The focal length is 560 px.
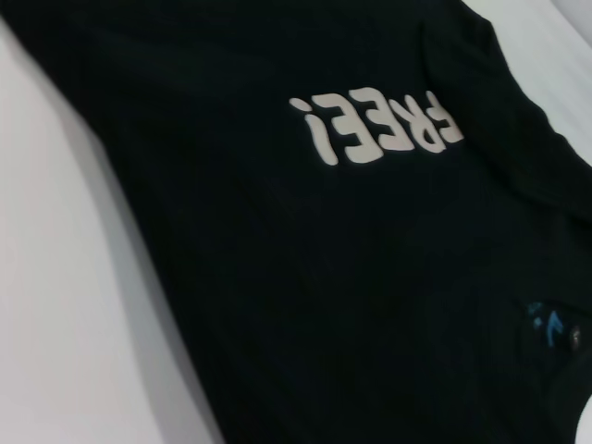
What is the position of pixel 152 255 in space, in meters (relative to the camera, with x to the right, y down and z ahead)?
(-0.056, 0.012, 0.229)

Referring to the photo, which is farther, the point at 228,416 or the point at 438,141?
the point at 438,141

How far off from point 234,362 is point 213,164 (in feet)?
0.314

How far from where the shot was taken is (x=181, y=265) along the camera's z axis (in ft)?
0.744

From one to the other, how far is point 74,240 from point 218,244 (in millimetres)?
57

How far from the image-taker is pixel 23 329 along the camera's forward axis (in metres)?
0.189

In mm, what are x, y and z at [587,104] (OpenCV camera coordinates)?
(351, -142, 670)

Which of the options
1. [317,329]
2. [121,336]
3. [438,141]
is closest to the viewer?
[121,336]

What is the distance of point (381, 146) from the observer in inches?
14.45

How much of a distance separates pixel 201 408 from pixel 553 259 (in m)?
0.296

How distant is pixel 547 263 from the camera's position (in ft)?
1.294

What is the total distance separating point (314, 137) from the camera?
1.078 ft

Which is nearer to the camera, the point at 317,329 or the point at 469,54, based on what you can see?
the point at 317,329

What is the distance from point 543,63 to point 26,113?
60.8cm

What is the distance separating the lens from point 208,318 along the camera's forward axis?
0.221 metres

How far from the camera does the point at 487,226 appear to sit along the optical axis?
0.382 metres

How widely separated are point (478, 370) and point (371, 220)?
0.314 feet

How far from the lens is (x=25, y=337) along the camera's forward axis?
188 millimetres

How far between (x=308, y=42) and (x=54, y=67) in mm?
186

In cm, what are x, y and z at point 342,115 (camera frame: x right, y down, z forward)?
(3.4, -7.0, 36.0)

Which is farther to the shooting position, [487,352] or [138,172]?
[487,352]

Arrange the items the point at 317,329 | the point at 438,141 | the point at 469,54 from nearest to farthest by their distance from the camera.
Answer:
1. the point at 317,329
2. the point at 438,141
3. the point at 469,54

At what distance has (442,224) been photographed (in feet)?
1.159
